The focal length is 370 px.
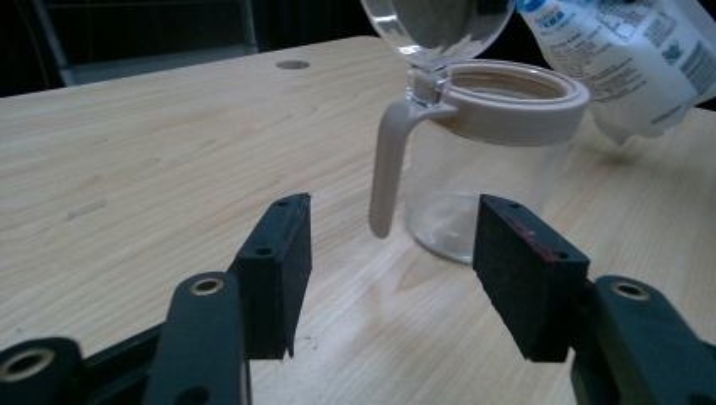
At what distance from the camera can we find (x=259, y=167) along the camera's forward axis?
28.6cm

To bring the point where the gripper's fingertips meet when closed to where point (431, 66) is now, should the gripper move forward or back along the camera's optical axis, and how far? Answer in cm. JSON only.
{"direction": "forward", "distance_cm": 3.5}

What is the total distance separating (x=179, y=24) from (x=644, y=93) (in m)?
1.747

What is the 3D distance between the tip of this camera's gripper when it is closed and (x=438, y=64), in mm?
75

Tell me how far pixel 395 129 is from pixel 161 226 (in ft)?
0.520

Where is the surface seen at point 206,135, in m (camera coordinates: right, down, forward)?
(-0.136, -0.060, 0.328)

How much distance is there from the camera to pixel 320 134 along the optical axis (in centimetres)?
33.9

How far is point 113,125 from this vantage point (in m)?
0.338

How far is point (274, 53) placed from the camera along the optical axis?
0.584m

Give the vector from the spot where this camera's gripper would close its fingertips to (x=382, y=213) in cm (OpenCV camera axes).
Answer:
(0.2, -0.2, 6.8)

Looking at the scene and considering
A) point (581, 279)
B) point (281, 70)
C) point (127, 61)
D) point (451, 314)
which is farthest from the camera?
point (127, 61)

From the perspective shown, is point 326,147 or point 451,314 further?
point 326,147

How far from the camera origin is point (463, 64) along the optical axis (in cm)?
20.7

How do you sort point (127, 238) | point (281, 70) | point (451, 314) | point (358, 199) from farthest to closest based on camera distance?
point (281, 70) → point (358, 199) → point (127, 238) → point (451, 314)

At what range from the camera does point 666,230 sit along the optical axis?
0.237 m

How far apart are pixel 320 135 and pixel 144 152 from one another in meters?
0.147

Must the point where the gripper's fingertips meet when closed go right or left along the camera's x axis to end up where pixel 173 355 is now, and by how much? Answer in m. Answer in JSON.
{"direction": "left", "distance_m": 0.036}

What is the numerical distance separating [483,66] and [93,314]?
238 mm

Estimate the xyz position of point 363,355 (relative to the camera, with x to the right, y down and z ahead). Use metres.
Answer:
(0.002, 0.066, 0.159)

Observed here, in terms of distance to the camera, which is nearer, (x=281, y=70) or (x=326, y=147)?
(x=326, y=147)

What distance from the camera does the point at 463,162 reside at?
6.91 inches

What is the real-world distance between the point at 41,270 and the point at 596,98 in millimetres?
380

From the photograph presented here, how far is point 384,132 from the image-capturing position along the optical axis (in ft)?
0.542

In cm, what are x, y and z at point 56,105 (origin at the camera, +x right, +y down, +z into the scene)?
(-30.9, -10.0, 37.2)

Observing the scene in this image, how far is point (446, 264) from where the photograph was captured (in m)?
0.206

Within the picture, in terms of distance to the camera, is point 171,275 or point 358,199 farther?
point 358,199

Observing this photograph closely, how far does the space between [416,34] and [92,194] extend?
0.238m
